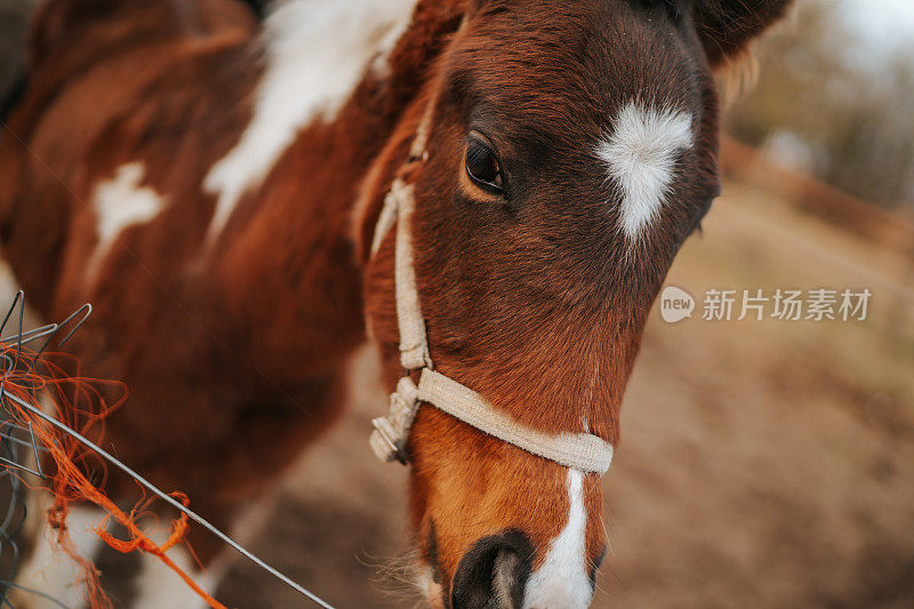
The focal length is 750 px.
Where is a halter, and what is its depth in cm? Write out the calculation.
Pixel: (446, 385)
Edge pixels: (377, 224), (583, 471)
Size in the image = sqrt((583 - 377)**2 + (471 - 224)**2) = 322 px
True size ~ 23.0 cm
Distance from the camera = focal length * true size / size in the image = 750 * 23.0 / 322 = 53.6 cm
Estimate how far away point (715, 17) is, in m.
0.590
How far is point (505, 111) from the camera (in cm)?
50.0
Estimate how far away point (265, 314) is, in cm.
70.0
